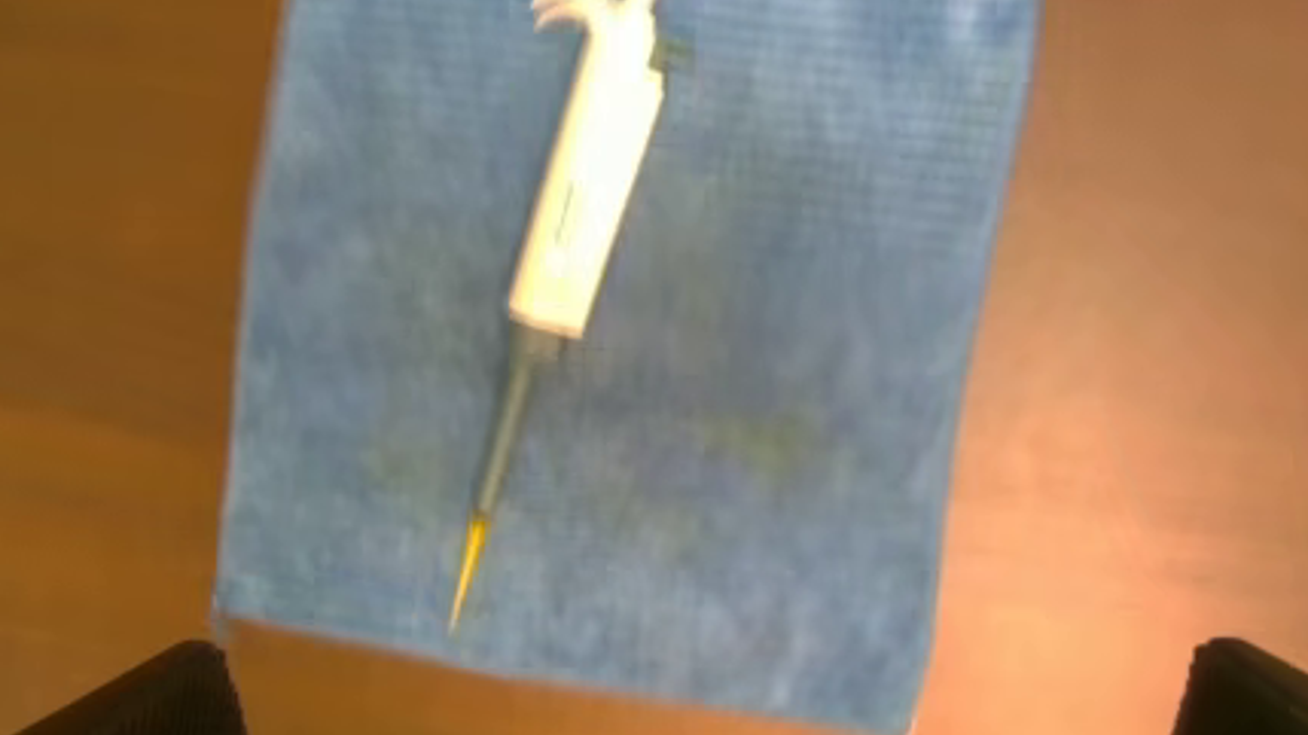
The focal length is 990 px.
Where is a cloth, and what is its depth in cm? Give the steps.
Position in the image: (714, 550)
Edges: (252, 238), (966, 345)
Apparent size = √((966 - 252)² + (345 - 238)²) = 722 px
Actual size ≈ 28.7 cm
Depth = focal length × actual size / apparent size = 990 × 28.7 / 722 = 39.4 cm
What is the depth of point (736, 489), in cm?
38.9
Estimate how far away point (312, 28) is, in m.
0.393
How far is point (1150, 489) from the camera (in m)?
0.379
